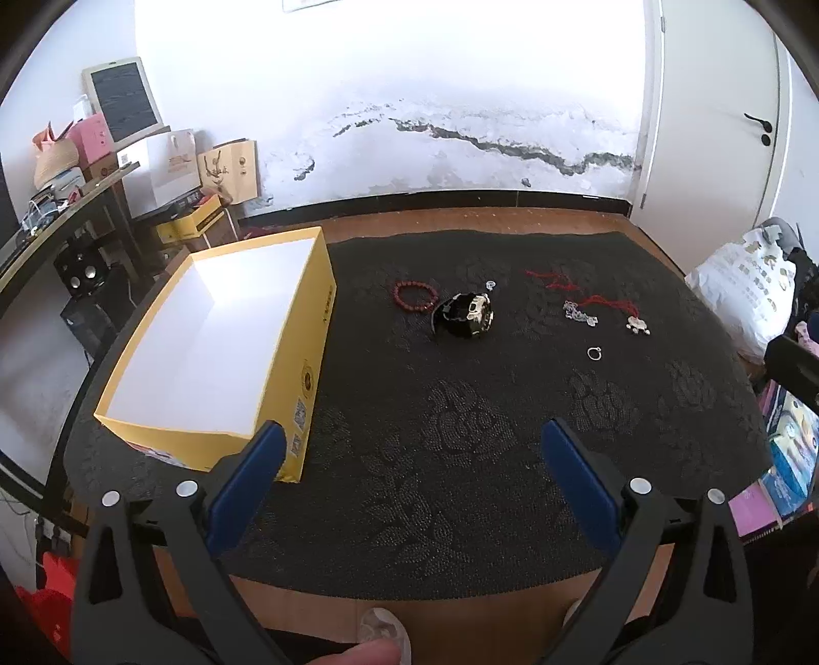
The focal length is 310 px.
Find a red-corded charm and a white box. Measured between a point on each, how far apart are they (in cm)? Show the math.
Red-corded charm: pixel (422, 308), depth ≈ 42.5 cm
White box: pixel (166, 174), depth ≈ 95.0 cm
Gap in the image plane ≈ 129.4 cm
Depth gap = 95.0 − 42.5 = 52.5 cm
Straight-line distance = √(gap in the image plane² + depth gap²) = √(129.4² + 52.5²) = 139.6 cm
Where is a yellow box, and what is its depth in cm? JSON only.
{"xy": [189, 393], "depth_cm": 34.3}
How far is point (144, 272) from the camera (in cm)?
79.6
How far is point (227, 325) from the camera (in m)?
0.432
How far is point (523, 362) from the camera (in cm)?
35.4
